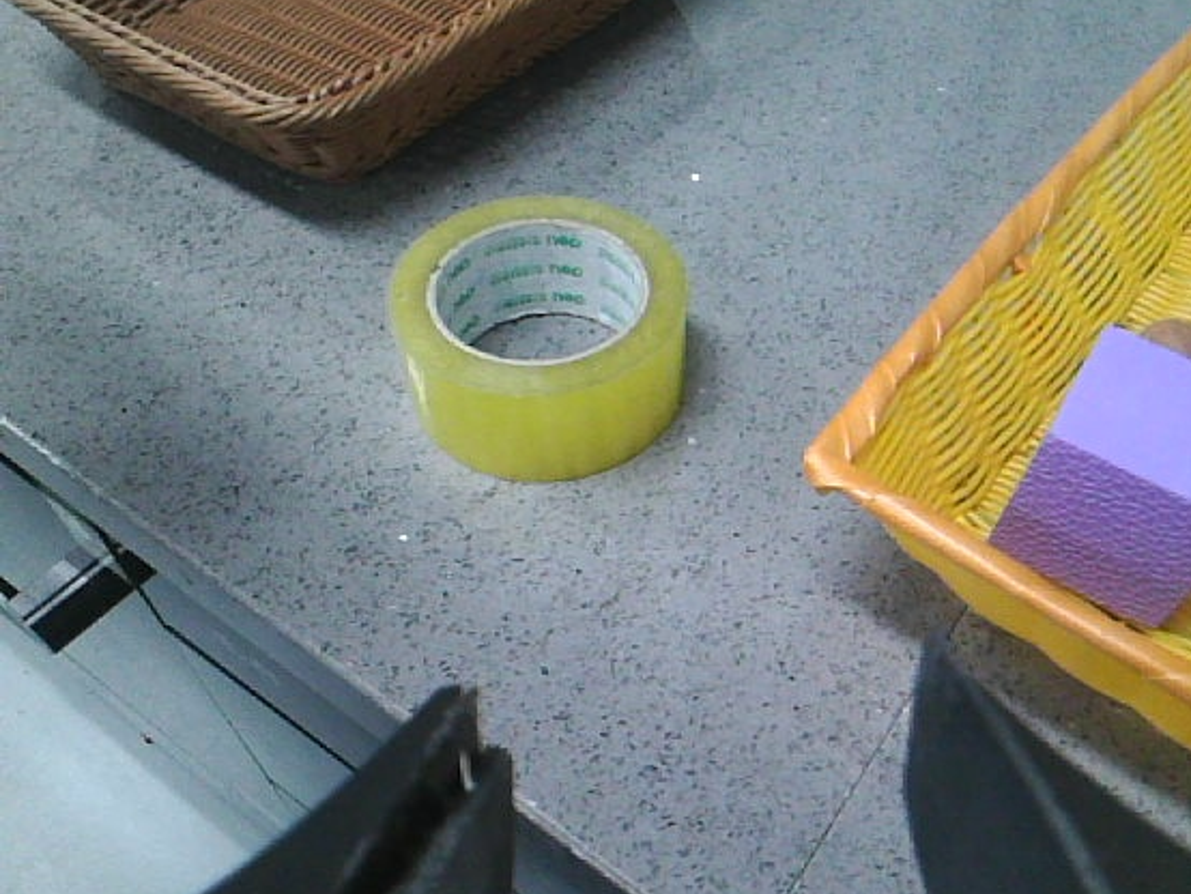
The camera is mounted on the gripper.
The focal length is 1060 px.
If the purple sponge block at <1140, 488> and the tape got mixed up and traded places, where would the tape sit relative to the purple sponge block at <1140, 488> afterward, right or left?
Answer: right
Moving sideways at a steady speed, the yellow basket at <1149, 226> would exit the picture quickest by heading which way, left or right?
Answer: right
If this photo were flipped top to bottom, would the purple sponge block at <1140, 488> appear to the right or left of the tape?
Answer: right
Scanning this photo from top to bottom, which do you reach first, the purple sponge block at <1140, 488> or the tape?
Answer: the tape
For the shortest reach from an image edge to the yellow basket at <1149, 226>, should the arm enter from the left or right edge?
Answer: right
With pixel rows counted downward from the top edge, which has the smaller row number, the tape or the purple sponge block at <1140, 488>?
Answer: the tape
